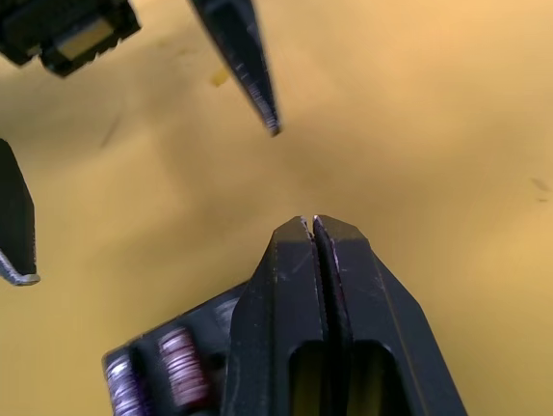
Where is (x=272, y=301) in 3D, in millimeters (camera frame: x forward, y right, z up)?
(65, -1, -16)

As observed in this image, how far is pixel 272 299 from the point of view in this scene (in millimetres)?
65

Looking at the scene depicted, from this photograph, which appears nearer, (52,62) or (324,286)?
(324,286)

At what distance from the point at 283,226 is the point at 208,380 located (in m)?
0.050

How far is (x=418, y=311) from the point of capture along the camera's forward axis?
0.067 metres

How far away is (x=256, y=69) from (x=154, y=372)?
0.089 m

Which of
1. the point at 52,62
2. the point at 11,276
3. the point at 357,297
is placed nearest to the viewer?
the point at 357,297

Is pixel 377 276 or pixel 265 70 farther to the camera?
pixel 265 70

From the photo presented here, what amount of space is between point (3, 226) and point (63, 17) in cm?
6.5

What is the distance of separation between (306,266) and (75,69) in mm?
117

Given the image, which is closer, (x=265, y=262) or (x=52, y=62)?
(x=265, y=262)

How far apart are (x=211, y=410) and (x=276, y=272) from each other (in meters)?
0.054

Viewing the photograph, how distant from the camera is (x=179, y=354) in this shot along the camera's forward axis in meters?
0.108

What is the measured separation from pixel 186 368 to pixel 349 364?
0.199 feet

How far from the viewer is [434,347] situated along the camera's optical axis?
6.2 centimetres

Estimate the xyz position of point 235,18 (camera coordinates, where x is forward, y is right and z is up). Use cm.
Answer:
(10.4, -1.1, 5.3)

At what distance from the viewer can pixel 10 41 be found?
11.2 cm

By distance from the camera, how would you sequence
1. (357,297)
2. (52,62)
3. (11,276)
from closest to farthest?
(357,297), (11,276), (52,62)

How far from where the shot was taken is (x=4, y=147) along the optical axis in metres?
0.107

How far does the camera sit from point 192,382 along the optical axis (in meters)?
0.104

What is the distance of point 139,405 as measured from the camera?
0.102 m

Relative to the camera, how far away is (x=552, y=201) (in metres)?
0.133

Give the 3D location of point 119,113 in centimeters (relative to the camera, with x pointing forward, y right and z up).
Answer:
(19.1, -7.9, 4.8)
